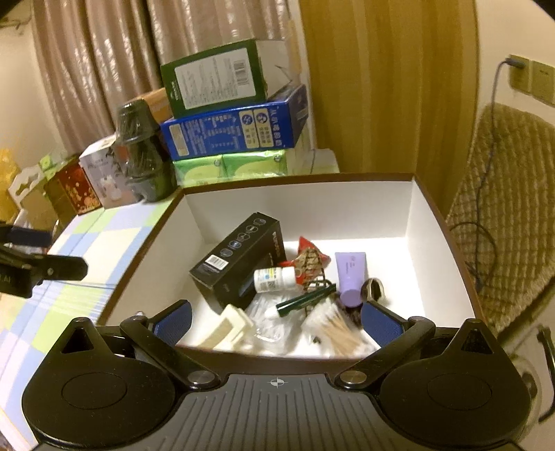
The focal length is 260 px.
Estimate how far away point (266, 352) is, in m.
0.280
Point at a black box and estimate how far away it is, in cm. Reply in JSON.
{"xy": [222, 276], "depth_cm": 28.0}
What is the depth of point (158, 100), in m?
0.490
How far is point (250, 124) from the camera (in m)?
0.448
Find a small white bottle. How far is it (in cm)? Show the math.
Pixel: (270, 279)
Opposite edges: (254, 281), (295, 277)
Size in the image = √((295 − 254)² + (281 − 277)²) = 41 px
Physical size ≈ 4.9 cm
Depth = focal length × physical size ÷ size in the image = 260 × 4.9 ÷ 41 = 31.1 cm
